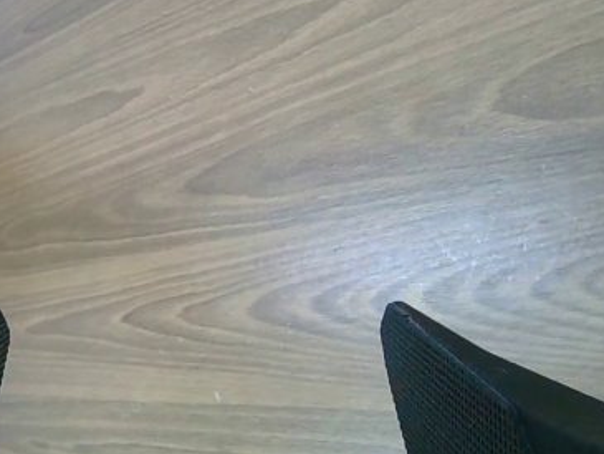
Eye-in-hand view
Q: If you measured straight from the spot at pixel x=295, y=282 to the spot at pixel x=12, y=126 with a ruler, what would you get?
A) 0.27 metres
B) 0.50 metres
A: A
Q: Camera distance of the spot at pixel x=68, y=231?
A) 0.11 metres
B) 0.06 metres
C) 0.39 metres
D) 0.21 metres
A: C
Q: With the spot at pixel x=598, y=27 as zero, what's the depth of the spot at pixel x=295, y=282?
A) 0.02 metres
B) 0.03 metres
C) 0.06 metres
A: C
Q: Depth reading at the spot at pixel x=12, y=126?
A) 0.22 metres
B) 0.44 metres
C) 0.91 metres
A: B
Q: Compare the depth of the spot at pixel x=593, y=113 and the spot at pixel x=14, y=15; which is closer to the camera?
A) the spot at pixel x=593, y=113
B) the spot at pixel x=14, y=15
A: A
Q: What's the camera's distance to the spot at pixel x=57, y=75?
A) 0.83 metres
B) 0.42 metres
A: B
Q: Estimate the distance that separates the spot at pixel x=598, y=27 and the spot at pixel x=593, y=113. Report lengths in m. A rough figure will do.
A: 0.03 metres
